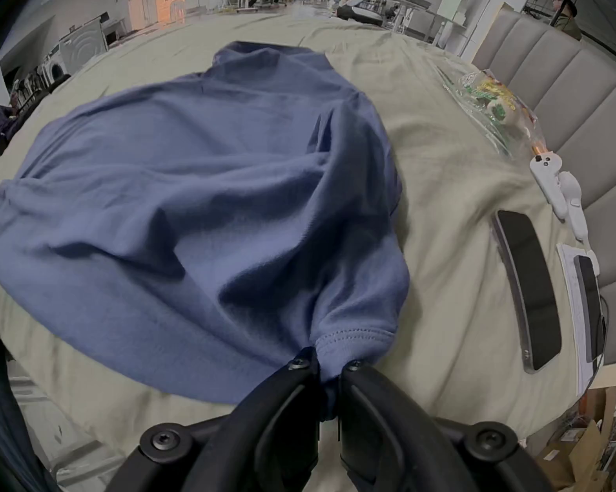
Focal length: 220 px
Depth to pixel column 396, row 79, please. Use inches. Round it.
10

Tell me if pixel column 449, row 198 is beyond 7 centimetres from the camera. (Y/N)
Y.

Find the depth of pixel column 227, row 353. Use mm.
120

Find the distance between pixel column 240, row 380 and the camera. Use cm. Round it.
11

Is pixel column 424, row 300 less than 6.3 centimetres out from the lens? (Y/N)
N.

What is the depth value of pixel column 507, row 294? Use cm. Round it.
14

